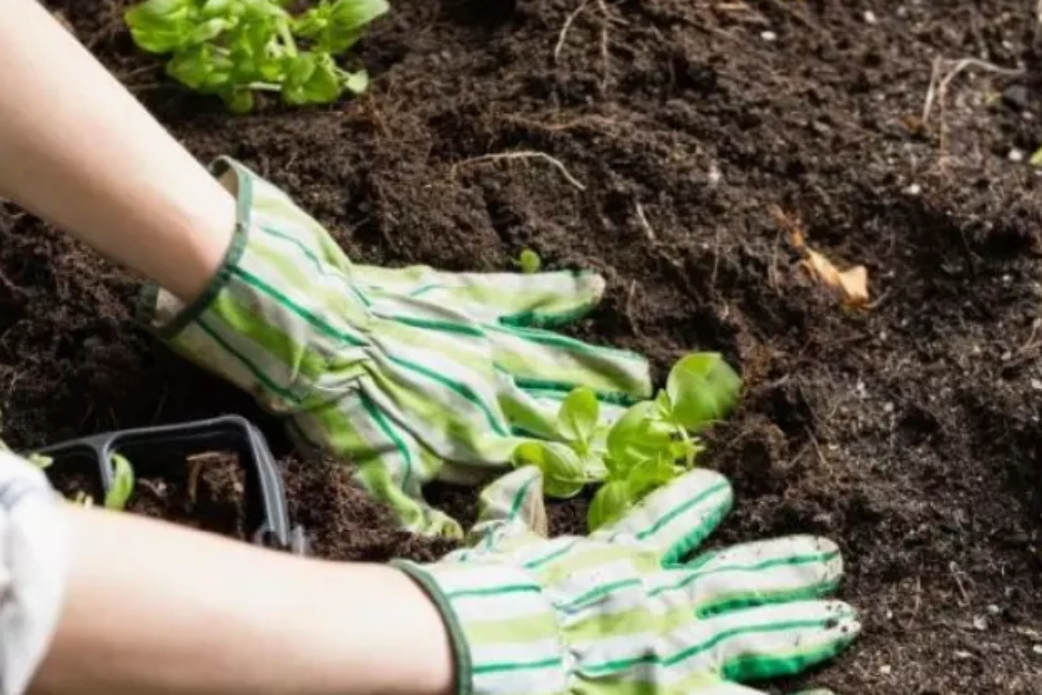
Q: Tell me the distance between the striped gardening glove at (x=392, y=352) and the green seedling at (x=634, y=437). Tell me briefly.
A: Roughly 11.8 centimetres.
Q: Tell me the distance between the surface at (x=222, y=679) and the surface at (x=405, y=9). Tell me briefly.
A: Roughly 52.4 centimetres.
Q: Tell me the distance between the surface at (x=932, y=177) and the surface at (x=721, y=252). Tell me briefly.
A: Roughly 12.1 centimetres.
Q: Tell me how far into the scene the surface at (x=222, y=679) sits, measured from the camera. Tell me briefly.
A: Its depth is about 88.8 centimetres.
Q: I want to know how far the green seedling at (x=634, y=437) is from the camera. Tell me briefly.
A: Somewhere near 112.3 centimetres.
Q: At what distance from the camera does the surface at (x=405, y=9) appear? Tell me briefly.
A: The camera is 129.8 centimetres from the surface at (x=405, y=9).
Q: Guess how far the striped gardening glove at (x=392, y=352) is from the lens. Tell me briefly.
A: I'd say 112.4 centimetres.
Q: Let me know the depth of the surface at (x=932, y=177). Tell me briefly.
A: 122.6 centimetres from the camera.
